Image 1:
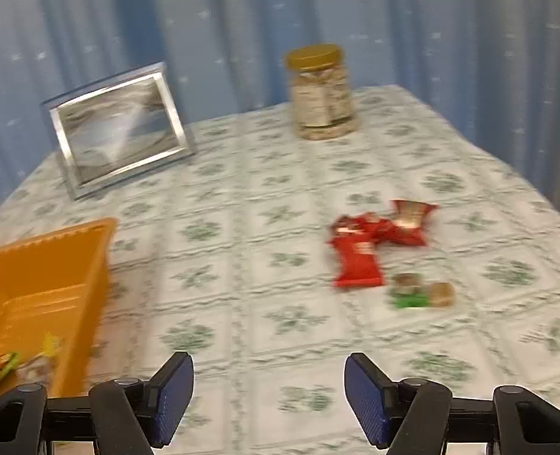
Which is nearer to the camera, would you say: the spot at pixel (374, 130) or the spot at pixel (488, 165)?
The spot at pixel (488, 165)

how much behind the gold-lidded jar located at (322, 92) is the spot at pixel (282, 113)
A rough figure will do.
Roughly 0.20 meters

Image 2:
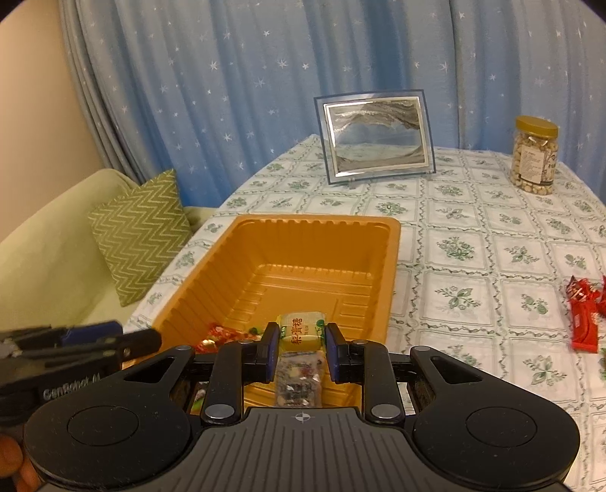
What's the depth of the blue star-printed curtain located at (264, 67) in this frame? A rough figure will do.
Roughly 0.70 meters

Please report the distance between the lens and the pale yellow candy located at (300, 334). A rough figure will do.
Roughly 0.13 meters

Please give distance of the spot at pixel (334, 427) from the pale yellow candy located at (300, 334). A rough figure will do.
Roughly 0.08 meters

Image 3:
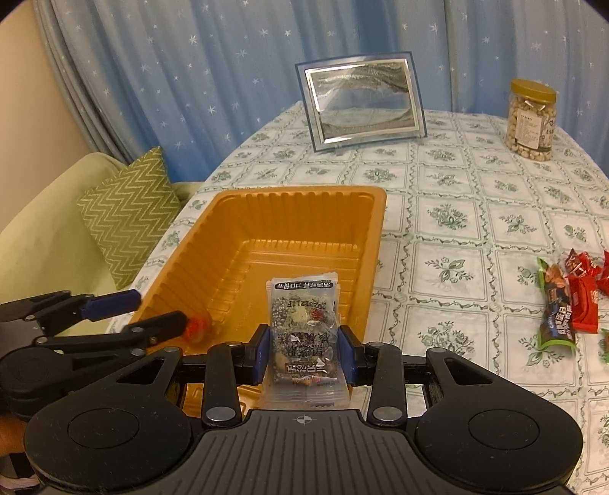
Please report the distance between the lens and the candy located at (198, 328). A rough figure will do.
Roughly 0.26 meters

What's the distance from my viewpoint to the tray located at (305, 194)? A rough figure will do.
Roughly 0.32 meters

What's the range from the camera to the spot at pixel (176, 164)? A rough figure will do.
Roughly 1.08 meters

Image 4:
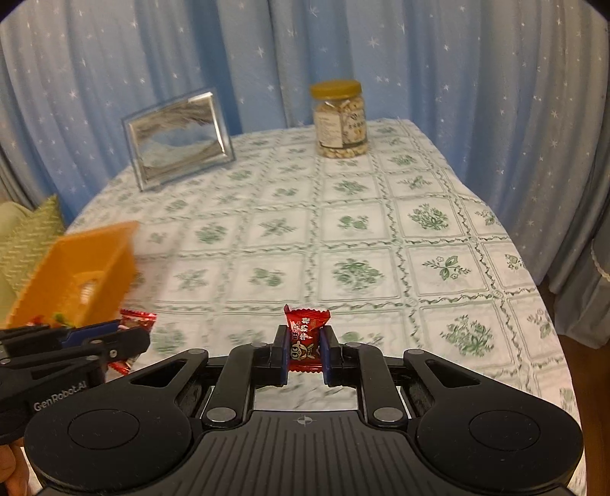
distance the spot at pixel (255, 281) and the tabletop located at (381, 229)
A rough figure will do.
Roughly 0.17 meters

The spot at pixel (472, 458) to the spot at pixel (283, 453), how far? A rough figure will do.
Roughly 0.04 meters

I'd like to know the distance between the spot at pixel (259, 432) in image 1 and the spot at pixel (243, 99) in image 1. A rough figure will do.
Roughly 0.76 meters

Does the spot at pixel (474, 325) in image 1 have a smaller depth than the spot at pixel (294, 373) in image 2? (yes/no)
No

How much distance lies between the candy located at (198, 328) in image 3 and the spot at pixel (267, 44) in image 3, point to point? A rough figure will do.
Roughly 0.77 meters

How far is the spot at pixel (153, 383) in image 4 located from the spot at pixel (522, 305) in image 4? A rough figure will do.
Roughly 0.32 meters

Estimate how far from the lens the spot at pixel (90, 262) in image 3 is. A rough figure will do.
Roughly 0.93 meters

